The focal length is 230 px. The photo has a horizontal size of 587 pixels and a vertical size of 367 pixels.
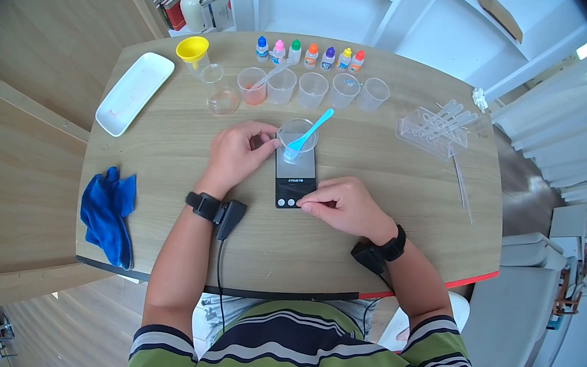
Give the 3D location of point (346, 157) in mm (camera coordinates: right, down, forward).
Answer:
(104, -51, 433)

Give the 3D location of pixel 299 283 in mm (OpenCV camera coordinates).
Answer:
(12, 180, 383)

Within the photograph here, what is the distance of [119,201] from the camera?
0.356 meters

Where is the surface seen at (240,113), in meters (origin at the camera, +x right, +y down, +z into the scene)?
(-0.103, -0.139, 0.426)

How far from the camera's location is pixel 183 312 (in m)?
0.290

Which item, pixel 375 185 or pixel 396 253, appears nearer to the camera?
pixel 396 253

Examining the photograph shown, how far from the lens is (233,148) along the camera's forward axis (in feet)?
1.112

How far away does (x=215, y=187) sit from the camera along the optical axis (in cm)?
33.8

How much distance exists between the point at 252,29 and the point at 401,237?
1.297 meters

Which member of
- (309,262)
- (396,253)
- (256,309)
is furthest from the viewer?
(256,309)

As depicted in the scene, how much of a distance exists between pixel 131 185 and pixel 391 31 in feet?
4.102

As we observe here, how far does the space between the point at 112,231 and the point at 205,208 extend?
22.1 centimetres

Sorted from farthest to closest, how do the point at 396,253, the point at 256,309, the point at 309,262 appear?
the point at 256,309
the point at 309,262
the point at 396,253

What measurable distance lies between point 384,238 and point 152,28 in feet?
3.648

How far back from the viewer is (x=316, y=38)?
50.5 cm

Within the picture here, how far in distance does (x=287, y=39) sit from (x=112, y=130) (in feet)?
1.558

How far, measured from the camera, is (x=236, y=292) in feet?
1.223

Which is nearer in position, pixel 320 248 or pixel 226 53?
pixel 320 248

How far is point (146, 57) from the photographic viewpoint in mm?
411

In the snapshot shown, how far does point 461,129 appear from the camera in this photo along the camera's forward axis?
0.374m

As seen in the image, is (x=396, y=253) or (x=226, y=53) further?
(x=226, y=53)

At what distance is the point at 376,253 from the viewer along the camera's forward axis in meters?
0.360

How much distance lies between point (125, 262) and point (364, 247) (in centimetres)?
45.4
